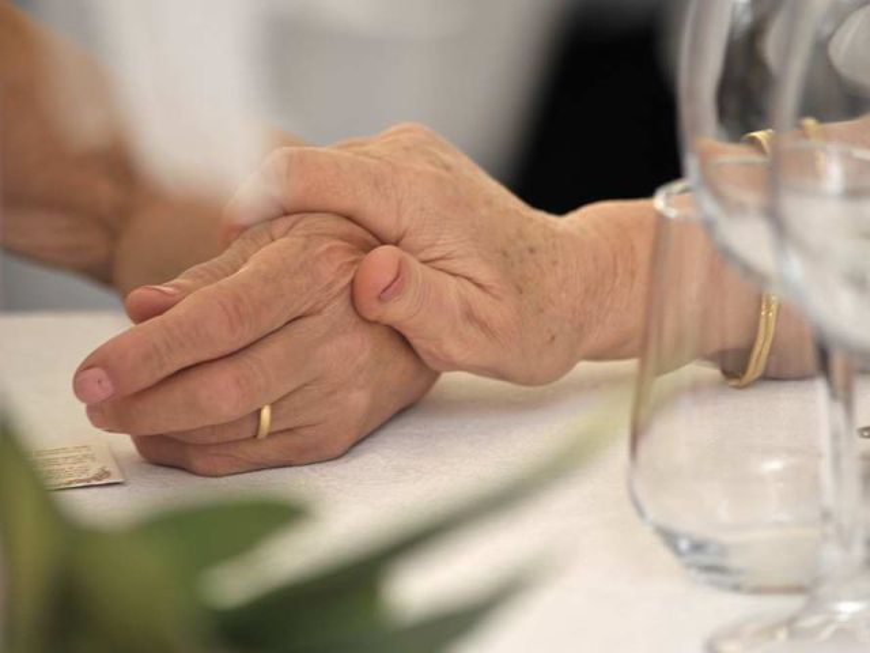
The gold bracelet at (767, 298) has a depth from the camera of six hundred ninety-four millimetres.
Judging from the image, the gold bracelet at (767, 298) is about seventy-three millimetres long.
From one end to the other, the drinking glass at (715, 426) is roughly one hundred six millimetres.
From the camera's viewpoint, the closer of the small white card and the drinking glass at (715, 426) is the drinking glass.
